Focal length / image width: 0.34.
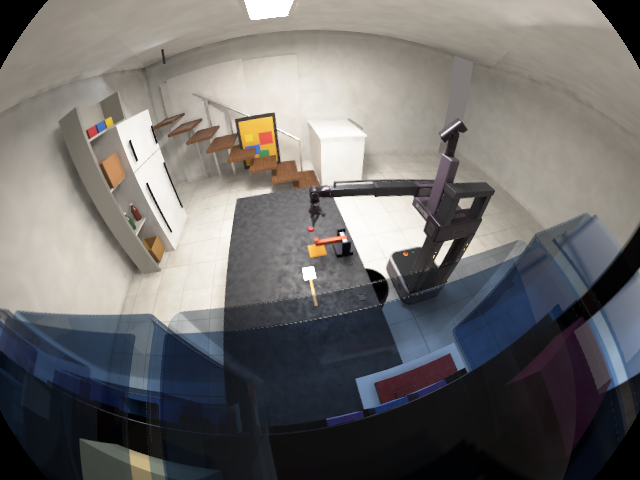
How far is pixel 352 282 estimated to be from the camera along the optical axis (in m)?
1.36

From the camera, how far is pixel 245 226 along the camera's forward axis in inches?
70.10

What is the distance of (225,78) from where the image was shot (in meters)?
2.83

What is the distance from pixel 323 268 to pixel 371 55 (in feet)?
13.61

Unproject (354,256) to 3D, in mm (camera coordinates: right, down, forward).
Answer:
(242, 116, 1520)

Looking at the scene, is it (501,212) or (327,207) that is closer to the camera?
(327,207)

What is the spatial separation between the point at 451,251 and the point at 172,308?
9.469ft

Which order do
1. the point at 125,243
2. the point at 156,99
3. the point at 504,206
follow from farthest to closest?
the point at 504,206, the point at 156,99, the point at 125,243

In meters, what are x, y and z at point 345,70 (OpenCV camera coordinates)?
(0.479, -3.183, 3.229)

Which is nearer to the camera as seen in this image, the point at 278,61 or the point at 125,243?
the point at 125,243

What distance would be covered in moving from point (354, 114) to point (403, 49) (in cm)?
184.2

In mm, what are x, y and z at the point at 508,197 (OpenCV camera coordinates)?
(4160, -938, 3499)

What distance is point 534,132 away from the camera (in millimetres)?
2470

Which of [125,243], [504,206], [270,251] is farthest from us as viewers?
[504,206]

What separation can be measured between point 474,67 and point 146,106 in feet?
23.98

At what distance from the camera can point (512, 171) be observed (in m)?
3.37

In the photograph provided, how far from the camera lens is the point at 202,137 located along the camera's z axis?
2838 mm

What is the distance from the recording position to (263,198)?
6.800 ft

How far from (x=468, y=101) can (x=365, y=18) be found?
13.179 feet

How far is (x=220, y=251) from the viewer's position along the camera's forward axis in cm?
258.9

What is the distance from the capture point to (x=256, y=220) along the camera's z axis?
6.011ft

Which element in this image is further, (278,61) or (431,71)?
(431,71)

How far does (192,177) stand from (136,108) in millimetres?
1962
